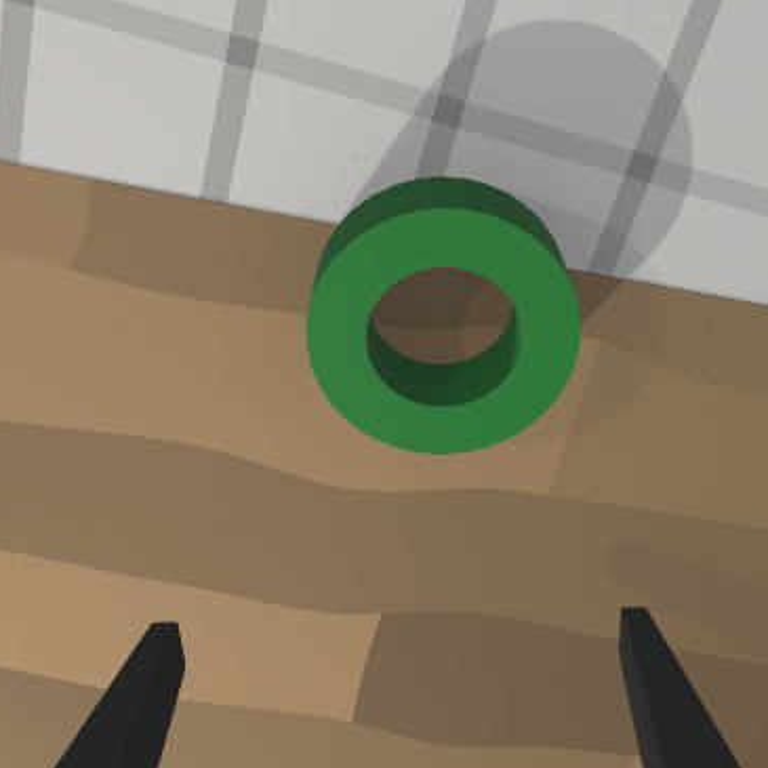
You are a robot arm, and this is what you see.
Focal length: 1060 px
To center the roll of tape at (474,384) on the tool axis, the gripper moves 14 mm to the right and 12 mm up.
